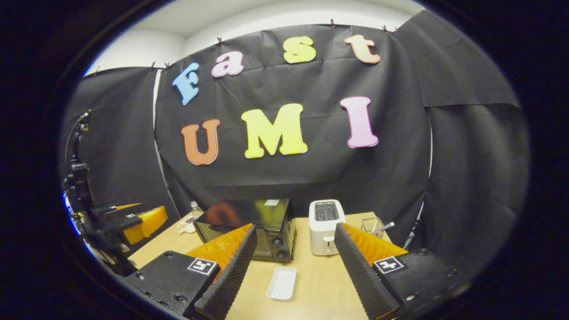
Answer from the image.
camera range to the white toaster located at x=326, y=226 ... 0.44m
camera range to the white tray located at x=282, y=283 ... 0.35m
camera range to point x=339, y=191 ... 0.80m
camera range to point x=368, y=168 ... 0.76m
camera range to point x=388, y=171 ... 0.73m
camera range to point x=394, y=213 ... 0.74m
